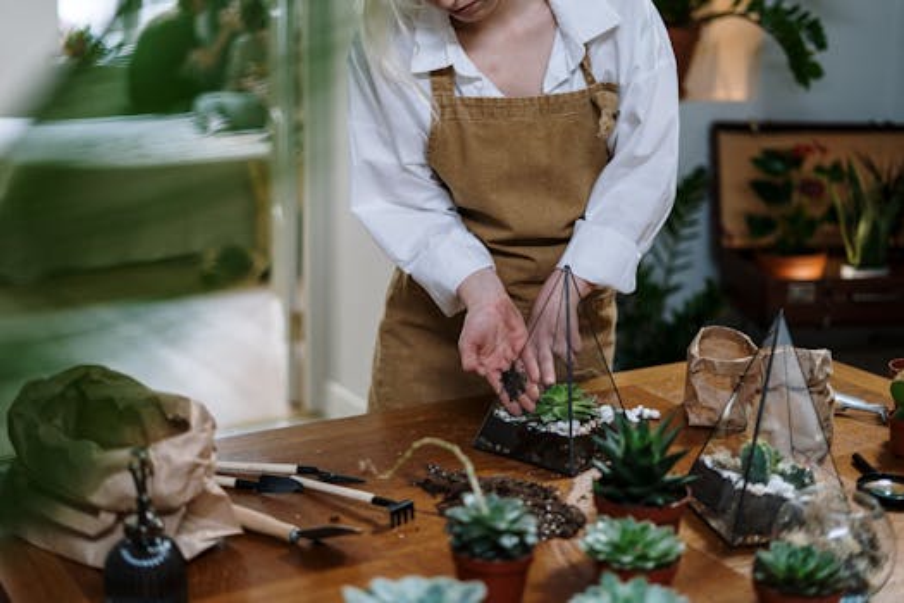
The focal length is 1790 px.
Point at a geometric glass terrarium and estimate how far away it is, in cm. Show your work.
Position in the image: (763, 447)
Edge pixels: (730, 545), (782, 314)
Size in pixels = √((782 − 730)² + (545 − 314)²) = 237 px
True size ≈ 25.8 cm
Depth = focal length × true size / size in pixels = 1790 × 25.8 / 237 = 194.9 cm
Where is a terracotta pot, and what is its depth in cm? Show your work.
Position in the image: (646, 512)
Edge pixels: (596, 507), (682, 512)
Size in pixels = √((682 − 596)² + (512 − 507)²) = 86 px
True size ≈ 8.8 cm
Depth = focal length × true size / size in pixels = 1790 × 8.8 / 86 = 183.2 cm
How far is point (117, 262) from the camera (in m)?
1.047
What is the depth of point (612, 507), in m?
1.827
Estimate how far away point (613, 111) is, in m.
2.521
